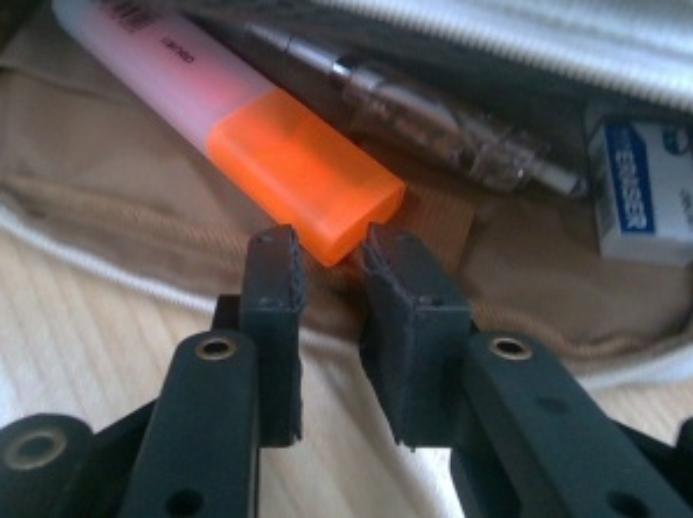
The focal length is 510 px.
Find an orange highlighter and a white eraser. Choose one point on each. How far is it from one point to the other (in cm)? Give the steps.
Orange highlighter: at (316, 183), depth ~ 9.9 cm
White eraser: at (652, 215), depth ~ 11.0 cm
Offset across the image ~ 7.4 cm
Depth offset = 11.0 - 9.9 = 1.1 cm
Straight-line distance = sqrt(offset across the image**2 + depth offset**2) = sqrt(7.4**2 + 1.1**2) = 7.5 cm
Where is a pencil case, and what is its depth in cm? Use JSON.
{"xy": [547, 36], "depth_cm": 7.0}
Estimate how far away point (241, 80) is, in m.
0.117
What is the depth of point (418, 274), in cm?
8.0
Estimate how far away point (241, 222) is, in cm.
12.8
